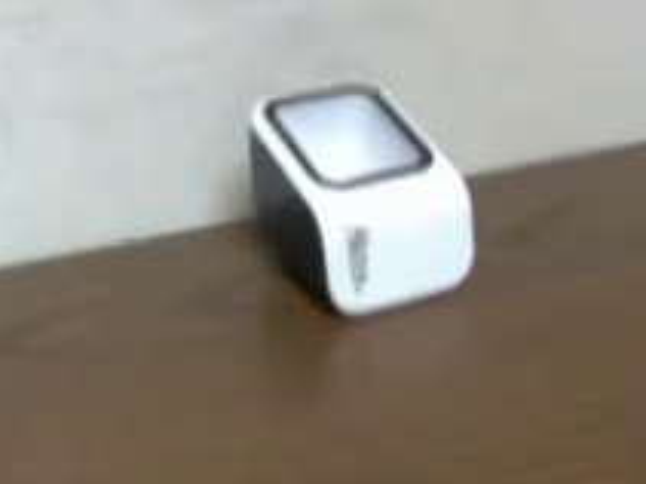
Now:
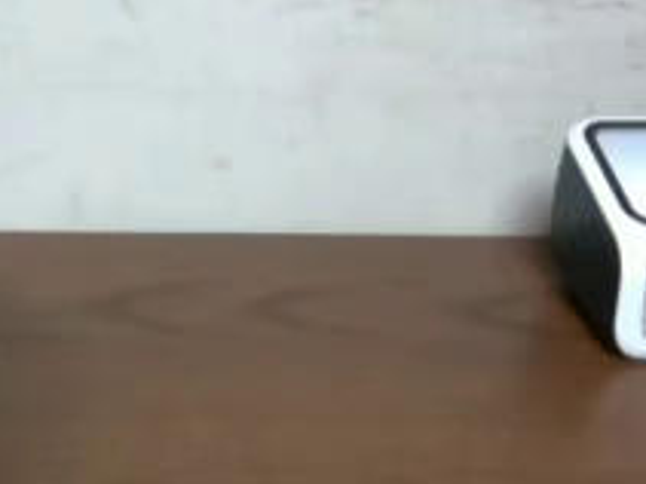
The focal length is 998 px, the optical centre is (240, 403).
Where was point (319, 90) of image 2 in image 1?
[4, 118]
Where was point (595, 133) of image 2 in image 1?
[274, 111]
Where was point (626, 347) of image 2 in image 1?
[344, 307]
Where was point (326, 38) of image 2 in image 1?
out of view
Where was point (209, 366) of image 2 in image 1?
out of view
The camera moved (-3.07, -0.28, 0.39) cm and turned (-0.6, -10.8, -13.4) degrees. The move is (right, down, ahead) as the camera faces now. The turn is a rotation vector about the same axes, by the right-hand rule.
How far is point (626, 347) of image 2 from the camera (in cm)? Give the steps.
Same point in image 1: (344, 307)
Lens distortion: small
Without the rotation = (344, 307) rotated by (0.6, 10.8, 13.4) degrees = (561, 343)
Shift in x = 561 - 626 = -65 px
Pixels from centre = 561 - 240 = 321 px
Depth = (focal length * move right - pixels from centre * move ahead) / shift = (998 * (-3.07) - 321 * 0.39) / (-65) = (-3063.86 - 125.19) / (-65) = -3189.05 / (-65) = 49.1 cm
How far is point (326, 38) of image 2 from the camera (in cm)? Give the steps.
Same point in image 1: out of view, so can't triangulate
Depth ≈ 54.9 cm
